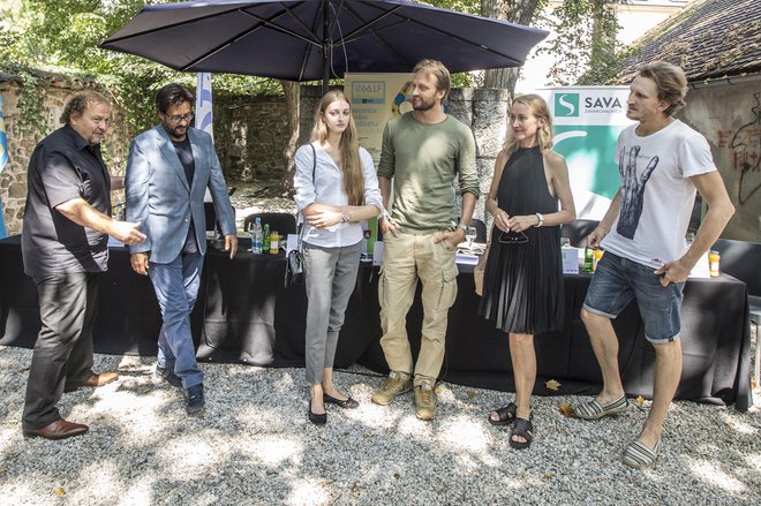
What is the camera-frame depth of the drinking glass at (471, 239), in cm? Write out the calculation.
Edges: (473, 227), (468, 251)
Real size across the line of sight ≈ 17.2 cm
Size in the image = √((473 − 468)² + (251 − 227)²) = 25 px
Focal length ≈ 590 px
Distance = focal length × real size ÷ size in the image = 590 × 17.2 ÷ 25 = 405.9 cm
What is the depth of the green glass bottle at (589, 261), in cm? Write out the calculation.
Edges: (589, 248), (588, 272)
Real size across the line of sight ≈ 15.6 cm
Size in the image = √((589 − 588)² + (272 − 248)²) = 24 px
Distance = focal length × real size ÷ size in the image = 590 × 15.6 ÷ 24 = 383.5 cm
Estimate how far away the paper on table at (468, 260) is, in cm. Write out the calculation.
Edges: (455, 258), (478, 261)
Real size across the line of sight ≈ 15.0 cm
Size in the image = √((478 − 455)² + (261 − 258)²) = 23 px
Distance = focal length × real size ÷ size in the image = 590 × 15.0 ÷ 23 = 384.8 cm
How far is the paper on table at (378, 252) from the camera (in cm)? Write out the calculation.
Edges: (378, 241), (377, 266)
Real size across the line of sight ≈ 15.7 cm
Size in the image = √((378 − 377)² + (266 − 241)²) = 25 px
Distance = focal length × real size ÷ size in the image = 590 × 15.7 ÷ 25 = 370.5 cm
